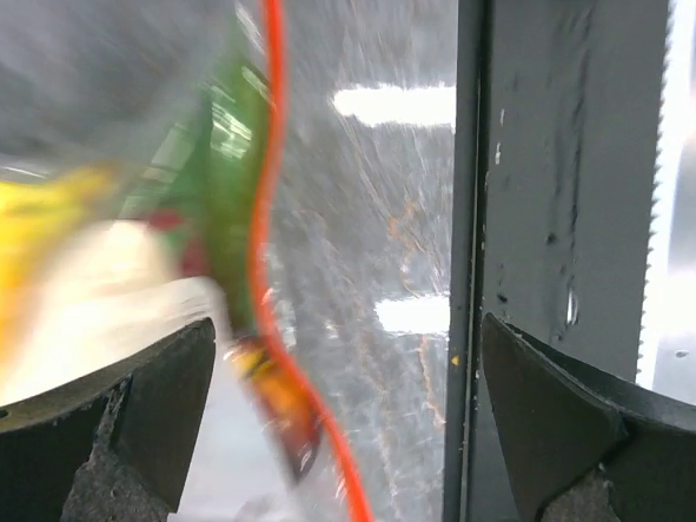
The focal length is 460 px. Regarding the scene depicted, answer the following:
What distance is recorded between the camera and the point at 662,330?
318 millimetres

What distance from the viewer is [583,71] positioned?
0.955ft

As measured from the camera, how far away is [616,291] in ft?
1.025

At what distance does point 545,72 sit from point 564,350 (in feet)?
0.608

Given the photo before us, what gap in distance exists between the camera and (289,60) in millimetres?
286

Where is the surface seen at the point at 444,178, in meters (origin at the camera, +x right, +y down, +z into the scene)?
(0.063, -0.053, 0.300)

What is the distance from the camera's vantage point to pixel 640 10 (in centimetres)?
28.6

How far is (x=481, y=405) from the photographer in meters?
0.324

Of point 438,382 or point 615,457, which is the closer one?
point 615,457

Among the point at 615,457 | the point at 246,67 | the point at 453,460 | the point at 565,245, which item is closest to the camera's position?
the point at 615,457

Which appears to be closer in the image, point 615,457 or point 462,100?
point 615,457

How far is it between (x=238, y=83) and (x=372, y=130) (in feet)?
0.288

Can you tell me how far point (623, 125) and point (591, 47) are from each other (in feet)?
0.175

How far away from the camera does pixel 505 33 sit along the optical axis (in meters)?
0.287

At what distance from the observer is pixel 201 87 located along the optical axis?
28.6 centimetres

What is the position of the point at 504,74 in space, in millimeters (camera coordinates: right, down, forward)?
(99, -117, 291)

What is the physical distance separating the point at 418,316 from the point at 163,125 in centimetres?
20.5

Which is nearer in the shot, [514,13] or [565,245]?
[514,13]

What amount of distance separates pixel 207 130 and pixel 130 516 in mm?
243

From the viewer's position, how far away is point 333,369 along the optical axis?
1.037ft

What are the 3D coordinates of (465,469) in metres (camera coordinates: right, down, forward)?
(0.086, 0.153, 0.332)

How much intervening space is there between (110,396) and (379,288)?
0.763ft

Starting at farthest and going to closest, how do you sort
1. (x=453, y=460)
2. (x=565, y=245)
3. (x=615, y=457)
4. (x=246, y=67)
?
(x=453, y=460), (x=565, y=245), (x=246, y=67), (x=615, y=457)
